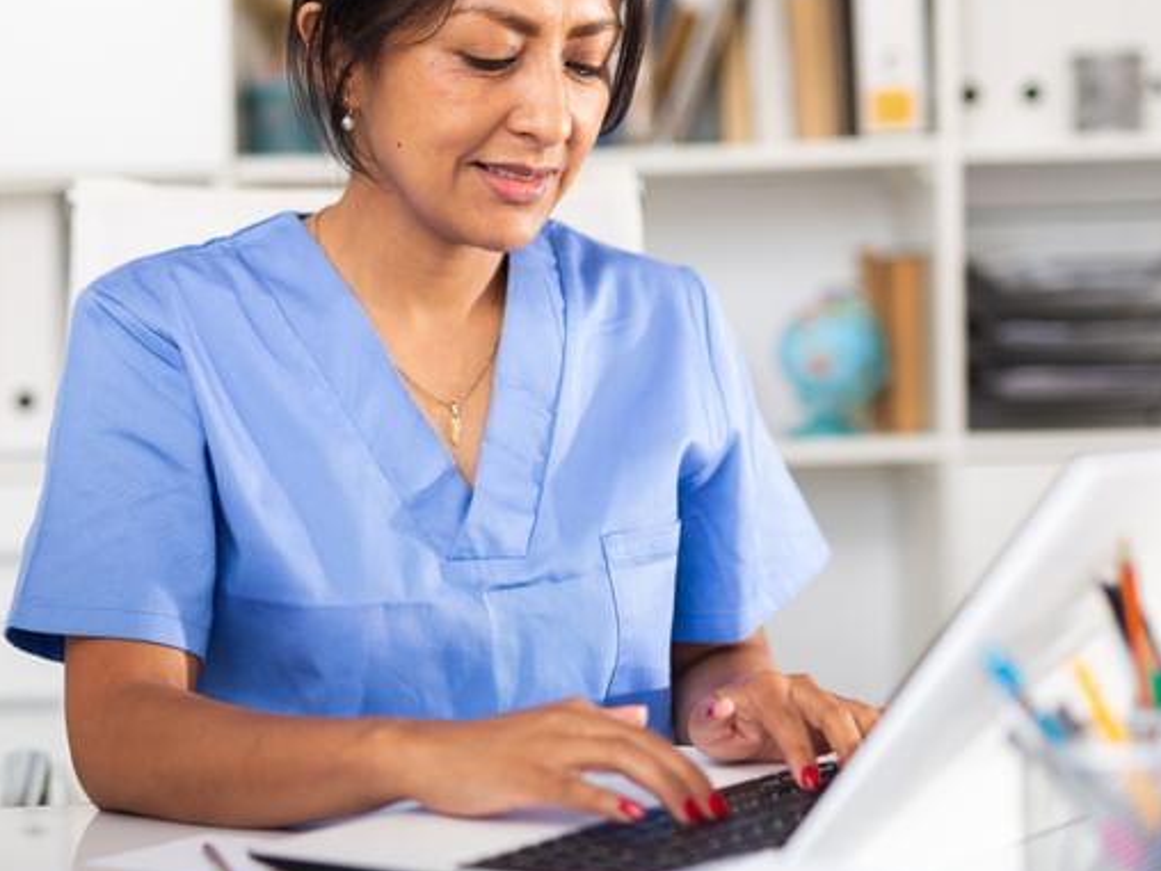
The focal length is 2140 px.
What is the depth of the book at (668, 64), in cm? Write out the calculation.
Edge pixels: (697, 9), (652, 118)
Real size ≈ 15.3 cm
Size in the image = sqrt((697 - 652)^2 + (118 - 9)^2) = 118 px
Distance = focal length * real size / size in the image = 2140 * 15.3 / 118 = 277.5 cm
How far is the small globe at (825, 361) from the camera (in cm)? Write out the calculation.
Edge pixels: (839, 288), (838, 435)
Real size ≈ 19.1 cm
Size in the image = sqrt((839 - 838)^2 + (435 - 288)^2) = 147 px
Distance = focal length * real size / size in the image = 2140 * 19.1 / 147 = 278.1 cm
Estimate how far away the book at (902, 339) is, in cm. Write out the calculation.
Edge pixels: (893, 251), (902, 432)
Real size ≈ 23.5 cm
Size in the image = sqrt((902 - 893)^2 + (432 - 251)^2) = 181 px
Distance = focal length * real size / size in the image = 2140 * 23.5 / 181 = 277.8 cm
